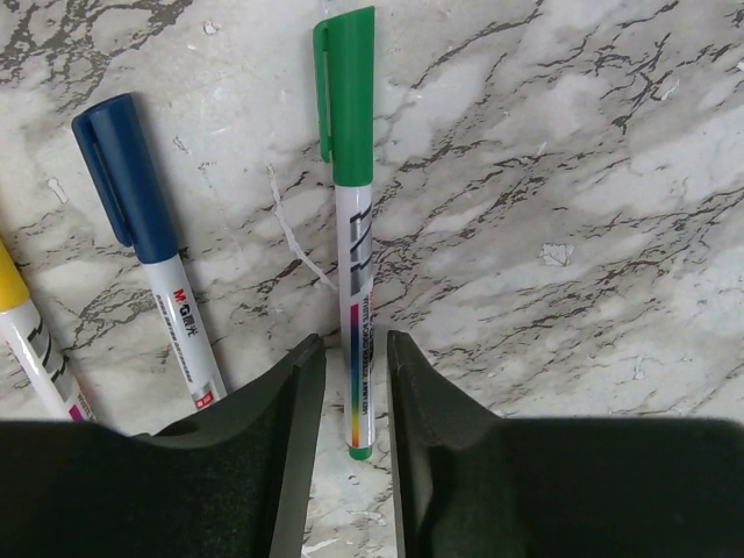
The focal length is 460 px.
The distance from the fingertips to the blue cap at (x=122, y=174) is 0.081 m.
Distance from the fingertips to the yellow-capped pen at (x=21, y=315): 0.095 m.
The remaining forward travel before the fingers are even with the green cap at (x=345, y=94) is 0.024 m.
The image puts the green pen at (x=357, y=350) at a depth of 0.145 m.
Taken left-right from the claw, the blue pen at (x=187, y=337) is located 0.048 m left.
